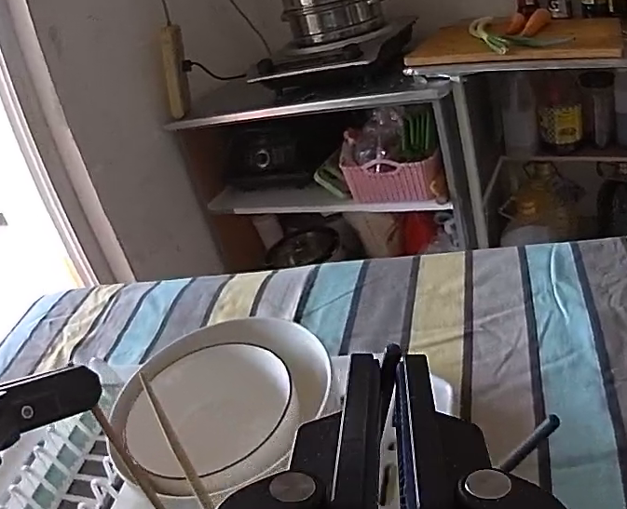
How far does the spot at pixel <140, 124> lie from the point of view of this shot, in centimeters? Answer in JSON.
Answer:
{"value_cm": 134.2}
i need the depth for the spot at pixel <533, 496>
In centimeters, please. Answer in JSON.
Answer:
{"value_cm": 7.3}
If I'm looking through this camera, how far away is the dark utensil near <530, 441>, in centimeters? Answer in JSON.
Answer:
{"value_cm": 32.5}
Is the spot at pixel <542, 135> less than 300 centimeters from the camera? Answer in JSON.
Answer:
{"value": true}
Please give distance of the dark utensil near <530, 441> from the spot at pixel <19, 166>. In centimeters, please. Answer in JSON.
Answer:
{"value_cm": 131.4}
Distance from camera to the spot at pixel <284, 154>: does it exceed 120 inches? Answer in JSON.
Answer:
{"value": false}
